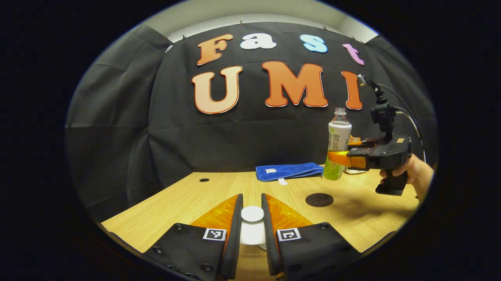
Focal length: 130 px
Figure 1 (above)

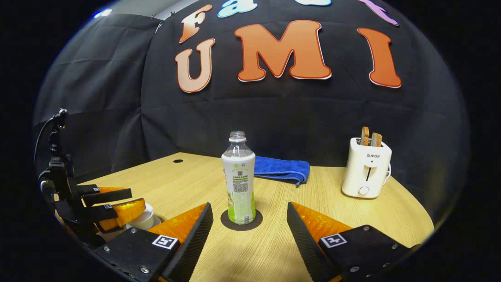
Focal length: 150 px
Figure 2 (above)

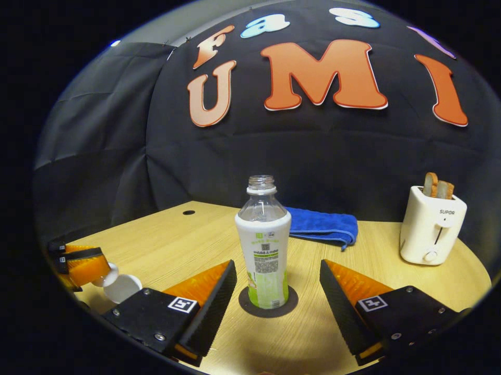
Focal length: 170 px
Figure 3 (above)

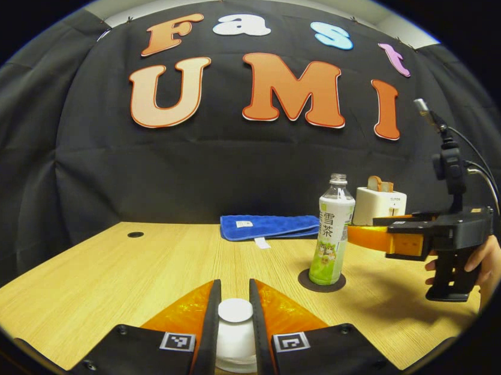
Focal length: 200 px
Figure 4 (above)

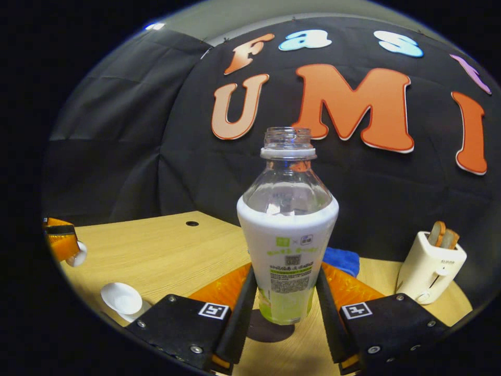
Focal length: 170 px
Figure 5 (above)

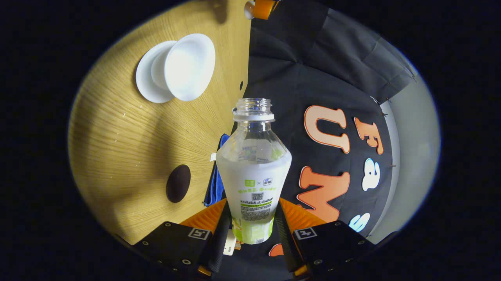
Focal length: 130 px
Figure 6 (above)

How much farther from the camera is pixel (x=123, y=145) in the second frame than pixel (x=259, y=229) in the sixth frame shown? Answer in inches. 23 in.
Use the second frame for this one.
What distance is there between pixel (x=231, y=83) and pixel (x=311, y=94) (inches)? Roughly 13 in.
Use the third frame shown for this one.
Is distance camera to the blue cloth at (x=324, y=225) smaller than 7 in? Nope.
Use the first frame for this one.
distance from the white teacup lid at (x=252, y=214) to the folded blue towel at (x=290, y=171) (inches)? Roughly 22 in.
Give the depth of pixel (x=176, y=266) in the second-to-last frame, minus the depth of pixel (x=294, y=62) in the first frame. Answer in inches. -9 in.
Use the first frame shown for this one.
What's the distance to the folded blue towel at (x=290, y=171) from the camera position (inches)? Roughly 24 in.
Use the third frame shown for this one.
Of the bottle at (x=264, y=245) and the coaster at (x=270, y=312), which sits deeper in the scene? The coaster.
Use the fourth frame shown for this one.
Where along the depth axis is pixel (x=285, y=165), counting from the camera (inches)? Roughly 25 in.
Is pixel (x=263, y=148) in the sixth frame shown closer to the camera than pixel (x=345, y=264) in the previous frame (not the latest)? Yep.
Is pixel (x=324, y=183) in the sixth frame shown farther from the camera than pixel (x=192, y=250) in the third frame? Yep.
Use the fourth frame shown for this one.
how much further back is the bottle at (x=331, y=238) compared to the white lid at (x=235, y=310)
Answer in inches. Roughly 7 in.
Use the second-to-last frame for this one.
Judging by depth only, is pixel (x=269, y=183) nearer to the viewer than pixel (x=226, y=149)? Yep.
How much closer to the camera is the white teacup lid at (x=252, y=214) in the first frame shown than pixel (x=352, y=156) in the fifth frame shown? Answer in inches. 11 in.
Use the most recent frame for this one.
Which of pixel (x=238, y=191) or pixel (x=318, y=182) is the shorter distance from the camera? Pixel (x=238, y=191).
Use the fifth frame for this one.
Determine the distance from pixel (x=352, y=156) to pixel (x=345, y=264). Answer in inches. Roughly 13 in.
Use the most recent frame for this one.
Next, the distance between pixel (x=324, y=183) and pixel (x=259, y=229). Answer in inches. Roughly 21 in.
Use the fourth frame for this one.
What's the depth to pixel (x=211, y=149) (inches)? Roughly 25 in.
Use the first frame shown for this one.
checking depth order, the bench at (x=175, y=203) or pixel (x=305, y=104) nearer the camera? The bench at (x=175, y=203).
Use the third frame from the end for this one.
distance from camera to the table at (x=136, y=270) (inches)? Roughly 13 in.
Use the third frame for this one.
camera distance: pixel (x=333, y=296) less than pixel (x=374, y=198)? Yep.
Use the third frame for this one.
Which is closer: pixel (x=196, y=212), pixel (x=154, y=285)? Pixel (x=154, y=285).
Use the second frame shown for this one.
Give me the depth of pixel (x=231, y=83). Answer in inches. Roughly 23 in.
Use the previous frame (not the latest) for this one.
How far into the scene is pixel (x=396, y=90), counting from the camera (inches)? Roughly 10 in.
